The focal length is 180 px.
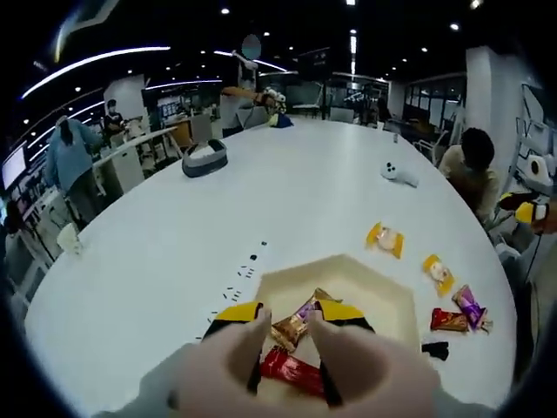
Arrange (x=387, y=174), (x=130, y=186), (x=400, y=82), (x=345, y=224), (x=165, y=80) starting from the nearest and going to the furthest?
1. (x=345, y=224)
2. (x=387, y=174)
3. (x=130, y=186)
4. (x=165, y=80)
5. (x=400, y=82)

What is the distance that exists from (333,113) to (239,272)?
535.2 cm

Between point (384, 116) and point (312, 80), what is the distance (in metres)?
2.945

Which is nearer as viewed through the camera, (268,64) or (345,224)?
(345,224)

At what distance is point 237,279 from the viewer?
0.809 ft

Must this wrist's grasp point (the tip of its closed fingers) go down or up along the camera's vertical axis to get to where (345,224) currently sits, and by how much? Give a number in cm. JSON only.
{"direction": "up", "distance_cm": 3.4}

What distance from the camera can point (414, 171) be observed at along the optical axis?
59.0 cm

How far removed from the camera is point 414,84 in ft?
11.082

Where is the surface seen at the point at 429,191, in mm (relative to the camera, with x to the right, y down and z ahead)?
(479, -81, 465)

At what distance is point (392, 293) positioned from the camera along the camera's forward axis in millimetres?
197

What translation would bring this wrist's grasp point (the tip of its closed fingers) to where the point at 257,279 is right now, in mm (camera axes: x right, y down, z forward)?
(-36, 39, 123)

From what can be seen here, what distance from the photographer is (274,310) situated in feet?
0.659

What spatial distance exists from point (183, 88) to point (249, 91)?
4.823 m

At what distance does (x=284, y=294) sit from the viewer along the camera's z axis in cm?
21.6

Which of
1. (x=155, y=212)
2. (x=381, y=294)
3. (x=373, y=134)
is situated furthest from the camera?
(x=373, y=134)

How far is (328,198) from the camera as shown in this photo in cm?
41.8

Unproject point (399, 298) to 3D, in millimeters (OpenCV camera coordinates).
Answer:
(149, 108, 188)

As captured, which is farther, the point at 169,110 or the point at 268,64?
the point at 268,64

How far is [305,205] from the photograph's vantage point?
39.4cm

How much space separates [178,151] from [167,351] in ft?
11.389

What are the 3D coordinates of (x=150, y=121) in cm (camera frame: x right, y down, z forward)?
(-240.7, -169.6, 233.3)

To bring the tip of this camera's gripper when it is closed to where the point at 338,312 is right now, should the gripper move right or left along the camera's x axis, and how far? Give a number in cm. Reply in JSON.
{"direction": "right", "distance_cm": 3.1}

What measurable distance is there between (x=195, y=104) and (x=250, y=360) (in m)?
5.986

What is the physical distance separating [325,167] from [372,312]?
469mm

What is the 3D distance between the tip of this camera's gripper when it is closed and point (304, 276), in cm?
11.1

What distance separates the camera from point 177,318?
0.187 m

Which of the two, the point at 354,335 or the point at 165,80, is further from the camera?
the point at 165,80
